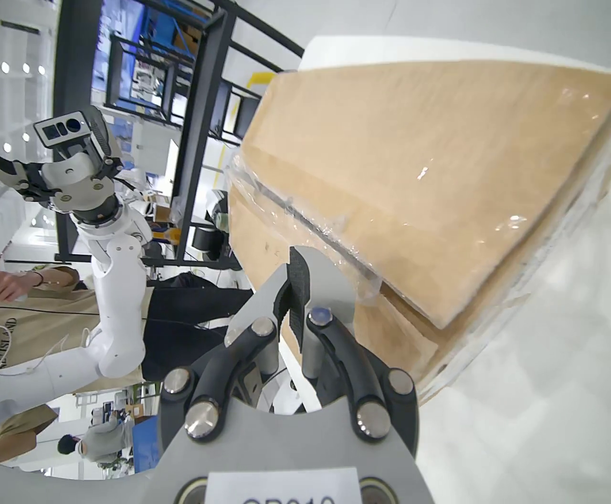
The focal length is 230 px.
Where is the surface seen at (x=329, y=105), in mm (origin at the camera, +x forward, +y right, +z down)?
(185, 26, -118)

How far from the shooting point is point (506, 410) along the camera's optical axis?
0.670 feet

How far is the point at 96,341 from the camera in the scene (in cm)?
47.0

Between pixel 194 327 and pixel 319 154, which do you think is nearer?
pixel 319 154

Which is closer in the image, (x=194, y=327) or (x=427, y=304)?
(x=427, y=304)

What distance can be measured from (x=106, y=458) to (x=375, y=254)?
10.977 ft

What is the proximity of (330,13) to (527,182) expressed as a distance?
194.3 centimetres

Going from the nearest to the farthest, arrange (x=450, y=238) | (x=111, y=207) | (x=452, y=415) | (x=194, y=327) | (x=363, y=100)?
(x=450, y=238) → (x=363, y=100) → (x=452, y=415) → (x=111, y=207) → (x=194, y=327)

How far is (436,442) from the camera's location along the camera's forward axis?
25.5cm

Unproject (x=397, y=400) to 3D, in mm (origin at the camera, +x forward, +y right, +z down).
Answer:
(62, 27, 41)

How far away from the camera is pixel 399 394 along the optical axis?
6.3cm

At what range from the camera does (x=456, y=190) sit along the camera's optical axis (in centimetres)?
10.5

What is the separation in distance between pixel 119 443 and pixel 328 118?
3313 mm

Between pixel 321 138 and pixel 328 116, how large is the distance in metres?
0.019

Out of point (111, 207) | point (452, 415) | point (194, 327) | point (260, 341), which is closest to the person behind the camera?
point (260, 341)

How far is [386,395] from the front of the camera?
0.063m

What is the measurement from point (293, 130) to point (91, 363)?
24.08 inches

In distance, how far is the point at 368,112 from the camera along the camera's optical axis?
0.153m

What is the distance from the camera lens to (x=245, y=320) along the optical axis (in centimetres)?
8.9

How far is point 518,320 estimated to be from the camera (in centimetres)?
20.3

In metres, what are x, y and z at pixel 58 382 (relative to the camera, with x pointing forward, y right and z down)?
(0.422, -0.472, 0.262)

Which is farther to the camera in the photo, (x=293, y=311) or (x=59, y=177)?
(x=59, y=177)

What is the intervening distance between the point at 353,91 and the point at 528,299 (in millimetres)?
238
